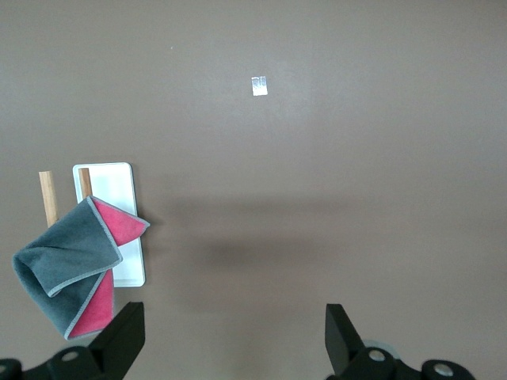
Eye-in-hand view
Operator: Moving forward 5 inches along where it's aimed, does the hand stay short of the grey cloth at (60, 268)?
Robot: Yep
Operator: Which direction, left or right, aligns the end effector with the grey cloth at (60, 268)? Tell me briefly.
Robot: The answer is left.
